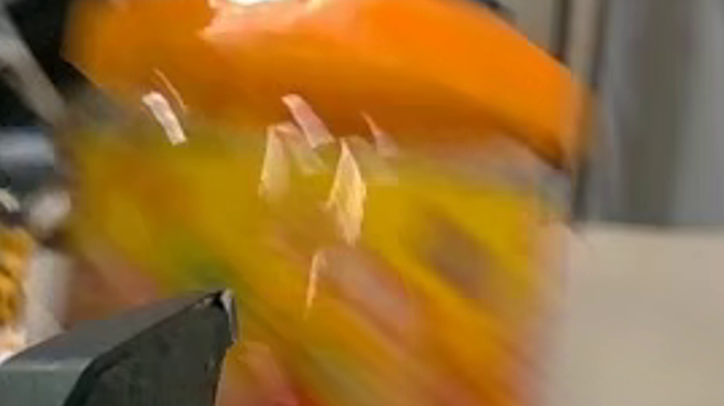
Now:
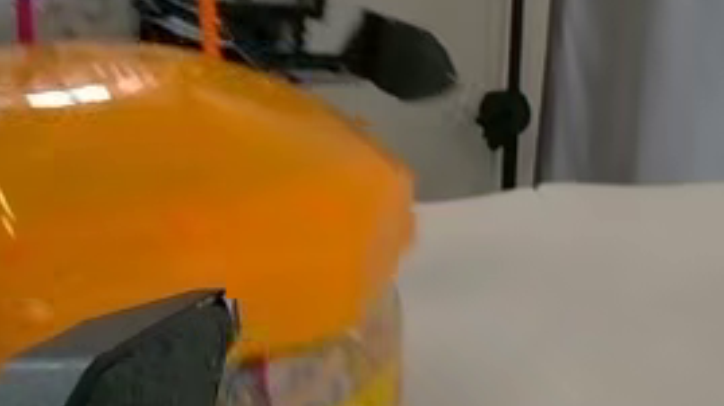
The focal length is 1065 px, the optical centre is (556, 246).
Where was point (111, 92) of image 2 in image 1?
hidden
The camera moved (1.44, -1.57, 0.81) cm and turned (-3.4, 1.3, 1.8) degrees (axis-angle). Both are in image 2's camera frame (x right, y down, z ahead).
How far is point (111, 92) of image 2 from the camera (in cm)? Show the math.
In image 1: hidden, so can't triangulate
Depth by eye ≈ 21.5 cm
